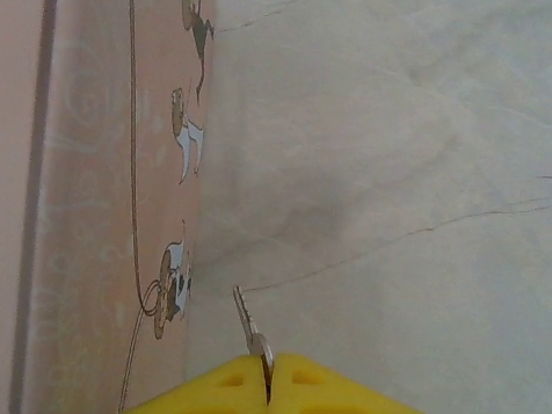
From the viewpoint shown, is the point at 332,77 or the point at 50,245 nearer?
the point at 50,245

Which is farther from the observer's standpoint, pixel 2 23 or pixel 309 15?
pixel 309 15

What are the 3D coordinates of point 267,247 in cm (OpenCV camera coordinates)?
(-0.3, 1.2, 13.4)

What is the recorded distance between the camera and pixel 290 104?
0.437 ft

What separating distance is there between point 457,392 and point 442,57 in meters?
0.097

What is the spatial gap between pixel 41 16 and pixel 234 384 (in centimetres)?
6.3

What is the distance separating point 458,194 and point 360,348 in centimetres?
5.3

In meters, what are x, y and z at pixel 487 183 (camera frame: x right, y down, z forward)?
(0.060, -0.007, 0.132)

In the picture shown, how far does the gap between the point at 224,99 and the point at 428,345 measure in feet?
0.306

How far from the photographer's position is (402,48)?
0.132 metres

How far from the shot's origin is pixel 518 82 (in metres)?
0.131

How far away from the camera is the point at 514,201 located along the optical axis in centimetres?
13.2

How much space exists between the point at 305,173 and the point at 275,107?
0.021 m

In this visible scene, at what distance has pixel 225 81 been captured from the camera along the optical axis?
13.4 cm

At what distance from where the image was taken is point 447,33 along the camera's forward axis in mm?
131

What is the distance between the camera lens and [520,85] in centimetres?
13.1

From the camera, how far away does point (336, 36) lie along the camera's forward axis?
0.132 meters

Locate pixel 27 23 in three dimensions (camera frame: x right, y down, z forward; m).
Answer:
(-0.028, -0.020, 0.049)

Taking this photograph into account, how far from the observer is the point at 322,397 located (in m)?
0.073

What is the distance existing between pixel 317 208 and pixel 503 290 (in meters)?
0.058
